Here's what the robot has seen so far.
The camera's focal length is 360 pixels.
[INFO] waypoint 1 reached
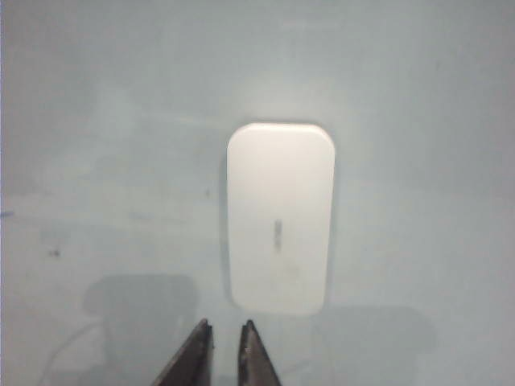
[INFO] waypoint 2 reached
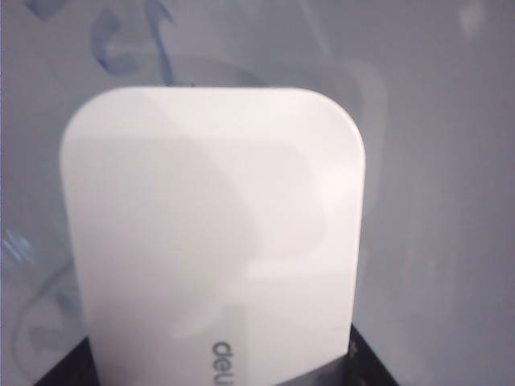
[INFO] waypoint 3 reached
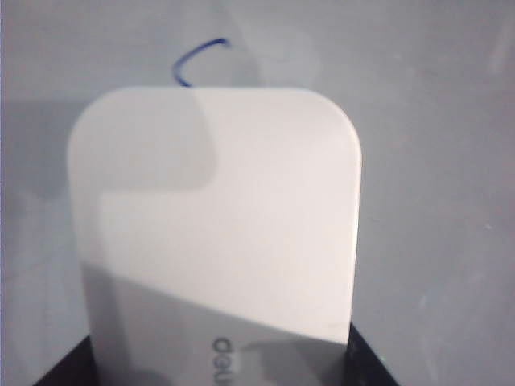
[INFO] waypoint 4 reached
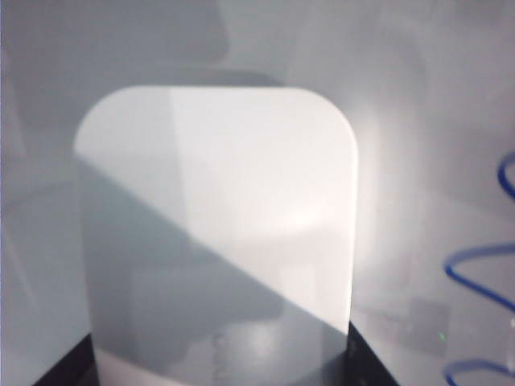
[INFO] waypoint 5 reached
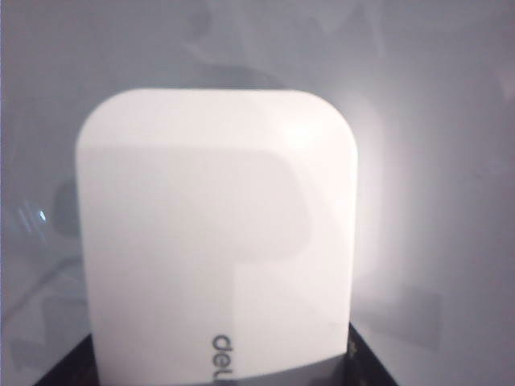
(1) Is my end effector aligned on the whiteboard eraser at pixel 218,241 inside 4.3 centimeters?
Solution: Yep.
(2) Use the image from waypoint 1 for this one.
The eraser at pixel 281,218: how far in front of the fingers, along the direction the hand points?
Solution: About 13.4 centimeters.
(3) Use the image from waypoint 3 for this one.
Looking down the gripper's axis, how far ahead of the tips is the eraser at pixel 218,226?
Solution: About 0.7 centimeters.
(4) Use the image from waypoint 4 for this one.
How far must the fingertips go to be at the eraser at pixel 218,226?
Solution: About 3.0 centimeters.
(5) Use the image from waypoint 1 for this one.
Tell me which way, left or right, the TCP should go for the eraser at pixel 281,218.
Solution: Right.
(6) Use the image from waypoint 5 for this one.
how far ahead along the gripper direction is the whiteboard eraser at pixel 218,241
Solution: About 0.6 centimeters.
